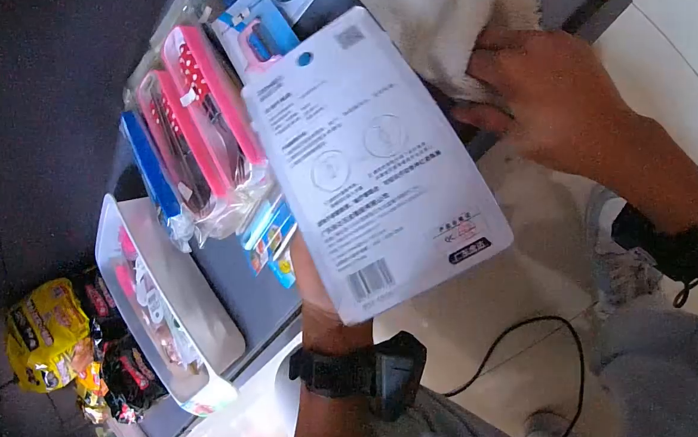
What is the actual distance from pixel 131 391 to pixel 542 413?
68.1 centimetres

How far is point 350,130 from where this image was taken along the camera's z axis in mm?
193

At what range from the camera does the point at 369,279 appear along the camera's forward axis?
179 millimetres

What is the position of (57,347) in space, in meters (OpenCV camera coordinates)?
(-0.495, 0.199, 0.449)

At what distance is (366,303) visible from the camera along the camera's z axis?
179 millimetres

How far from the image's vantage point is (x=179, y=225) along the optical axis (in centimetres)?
34.9

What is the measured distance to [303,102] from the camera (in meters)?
0.21

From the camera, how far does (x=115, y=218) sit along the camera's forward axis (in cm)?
48.5

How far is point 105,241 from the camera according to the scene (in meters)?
0.53

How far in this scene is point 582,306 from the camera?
1.294 ft

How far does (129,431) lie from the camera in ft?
3.31

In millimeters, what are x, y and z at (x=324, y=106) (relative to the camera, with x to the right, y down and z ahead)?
(-14, -63, 201)

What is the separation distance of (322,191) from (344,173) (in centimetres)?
1.5

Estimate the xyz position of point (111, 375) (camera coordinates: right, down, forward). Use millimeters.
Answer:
(-411, 256, 494)
